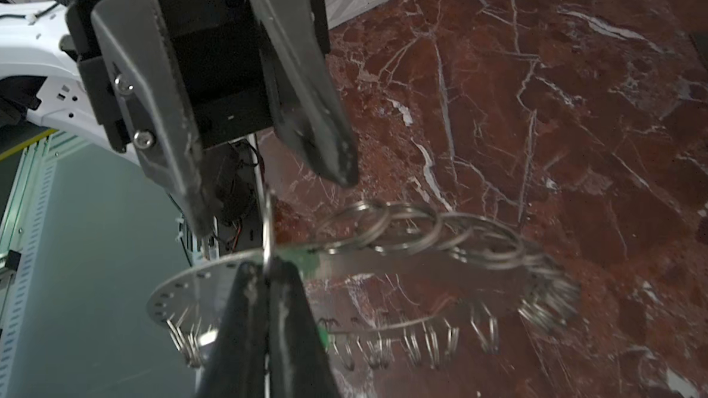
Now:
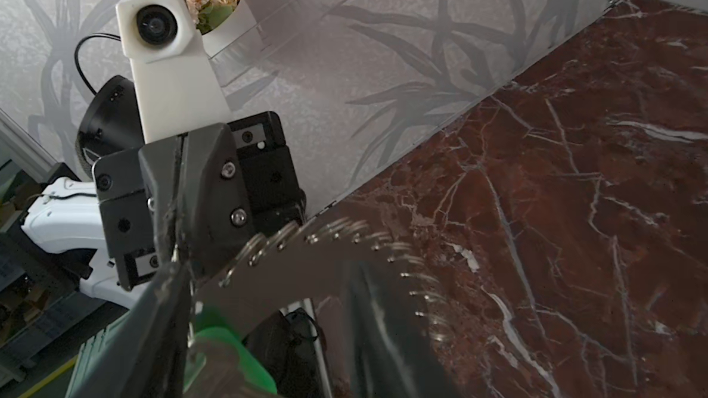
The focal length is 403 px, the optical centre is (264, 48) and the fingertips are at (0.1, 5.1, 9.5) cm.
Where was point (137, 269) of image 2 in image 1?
[130, 137]
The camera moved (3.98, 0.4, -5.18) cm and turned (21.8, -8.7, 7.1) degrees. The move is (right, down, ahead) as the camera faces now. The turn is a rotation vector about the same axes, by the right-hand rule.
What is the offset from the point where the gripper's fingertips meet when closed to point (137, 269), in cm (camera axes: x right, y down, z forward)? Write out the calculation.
Same point in image 1: (130, 137)
Lens distortion: small, but non-square pixels can throw off triangulation
Estimated depth ≈ 20.9 cm
Right of the camera ≈ -6.5 cm
Down from the camera ≈ 10.7 cm
Offset = (right, down, depth) - fingertips = (-6.5, 10.7, 20.9) - (0.1, 5.1, 9.5) = (-6.6, 5.6, 11.4) cm
Between the fingers? no
